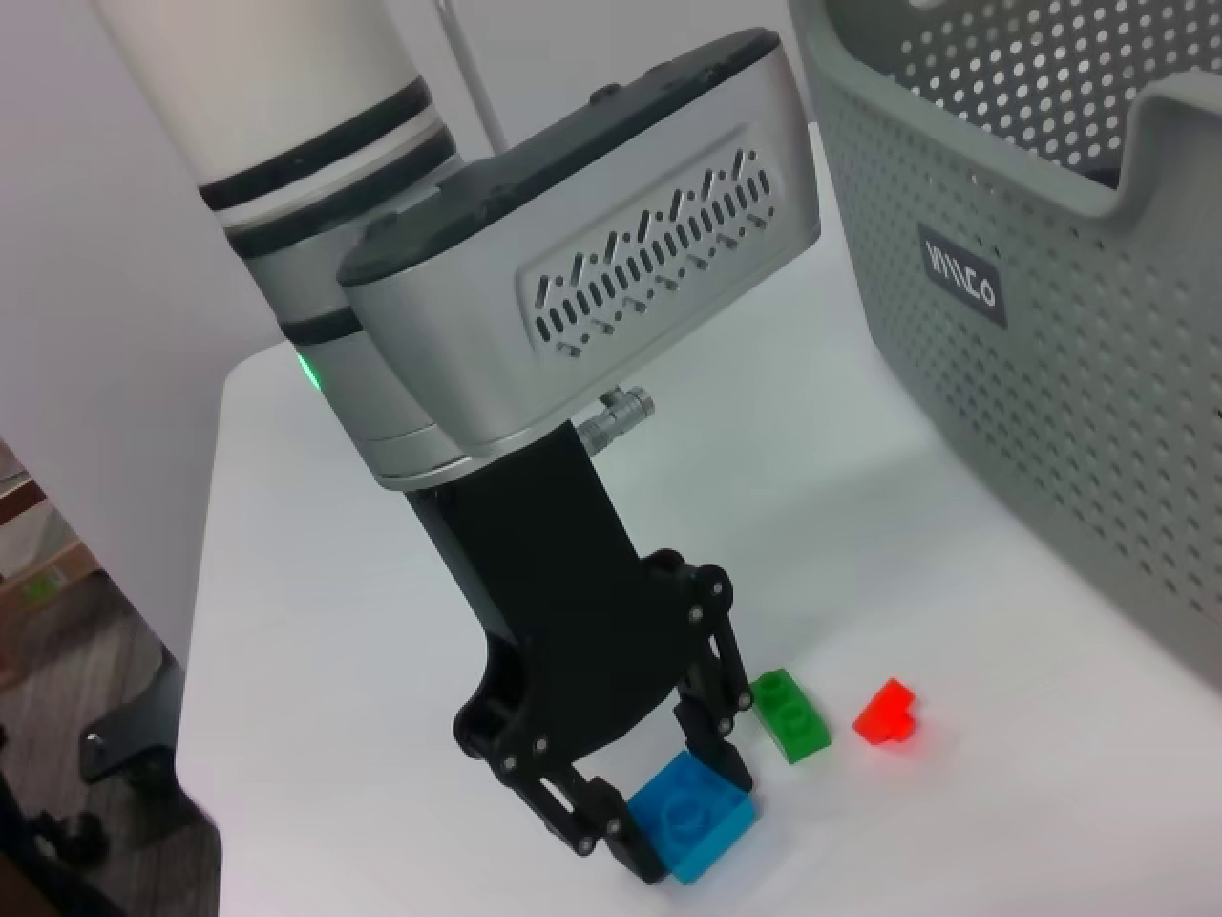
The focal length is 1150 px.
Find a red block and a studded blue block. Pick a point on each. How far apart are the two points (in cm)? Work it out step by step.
Red block: at (888, 713), depth ≈ 36.2 cm
Studded blue block: at (692, 820), depth ≈ 35.7 cm
Gap across the image ≈ 6.9 cm
Depth gap = 36.2 - 35.7 = 0.5 cm
Distance = √(gap across the image² + depth gap²) = √(6.9² + 0.5²) = 6.9 cm
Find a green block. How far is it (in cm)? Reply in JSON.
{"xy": [793, 717], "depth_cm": 37.6}
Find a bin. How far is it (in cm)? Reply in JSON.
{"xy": [1070, 365], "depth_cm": 32.8}
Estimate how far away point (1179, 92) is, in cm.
22.5
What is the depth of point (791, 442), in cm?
50.8
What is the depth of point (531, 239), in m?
0.245
